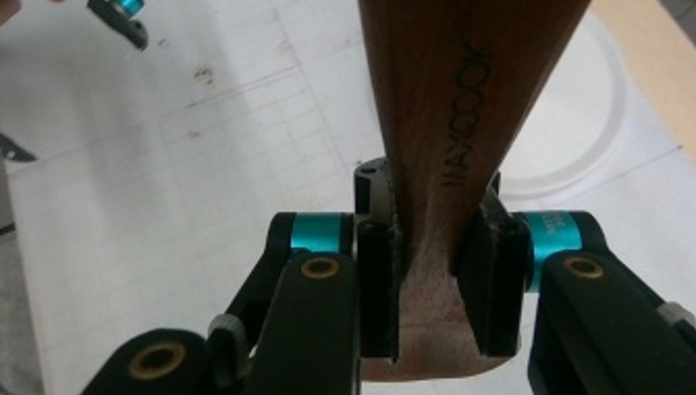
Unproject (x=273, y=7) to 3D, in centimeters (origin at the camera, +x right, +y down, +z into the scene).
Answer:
(-6.7, -17.3, 40.6)

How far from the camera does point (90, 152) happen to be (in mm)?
372

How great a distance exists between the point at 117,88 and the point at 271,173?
156mm

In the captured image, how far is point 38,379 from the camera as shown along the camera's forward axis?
1.422 ft

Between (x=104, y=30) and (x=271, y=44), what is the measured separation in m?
0.150

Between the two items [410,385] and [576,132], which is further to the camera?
[576,132]

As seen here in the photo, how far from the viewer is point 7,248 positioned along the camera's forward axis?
452 millimetres

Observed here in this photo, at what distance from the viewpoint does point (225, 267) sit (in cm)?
33.9

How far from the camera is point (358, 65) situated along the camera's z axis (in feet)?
1.263

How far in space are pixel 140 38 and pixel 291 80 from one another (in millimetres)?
128

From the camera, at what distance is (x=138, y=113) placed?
38.0cm

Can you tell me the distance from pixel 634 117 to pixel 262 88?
0.311 meters

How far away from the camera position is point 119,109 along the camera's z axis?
382 mm

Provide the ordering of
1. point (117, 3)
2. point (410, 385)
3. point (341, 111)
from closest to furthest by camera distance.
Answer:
point (117, 3) < point (410, 385) < point (341, 111)

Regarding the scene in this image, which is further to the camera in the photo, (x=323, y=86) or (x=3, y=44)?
(x=3, y=44)

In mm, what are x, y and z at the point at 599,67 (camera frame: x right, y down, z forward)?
(211, -109, 361)

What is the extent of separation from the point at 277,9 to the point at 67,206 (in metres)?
0.237

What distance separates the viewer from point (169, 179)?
361 millimetres

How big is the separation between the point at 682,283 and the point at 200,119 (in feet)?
1.283

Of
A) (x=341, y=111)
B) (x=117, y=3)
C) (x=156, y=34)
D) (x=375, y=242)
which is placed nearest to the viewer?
(x=375, y=242)

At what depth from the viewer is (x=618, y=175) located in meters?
0.343

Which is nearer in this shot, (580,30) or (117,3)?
(117,3)

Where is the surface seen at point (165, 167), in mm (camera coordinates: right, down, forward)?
(-144, -24, 365)
